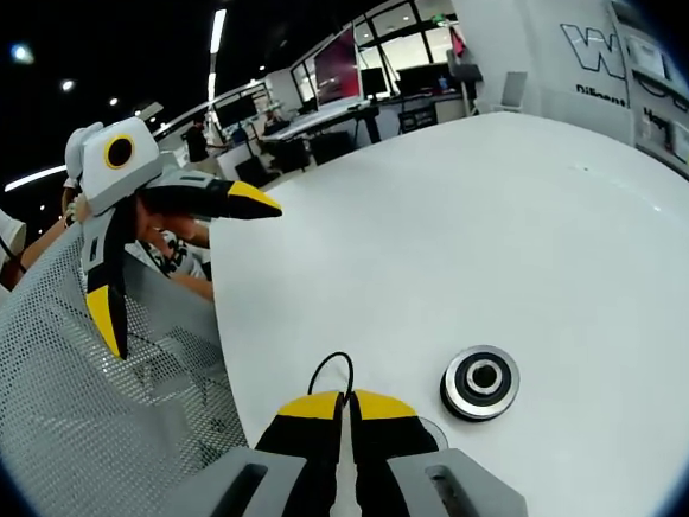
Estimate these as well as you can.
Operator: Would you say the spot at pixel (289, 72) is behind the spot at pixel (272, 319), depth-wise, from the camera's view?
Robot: Yes.
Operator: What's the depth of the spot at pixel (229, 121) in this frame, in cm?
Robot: ~286 cm.
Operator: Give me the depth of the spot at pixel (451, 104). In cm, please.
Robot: ~189 cm.
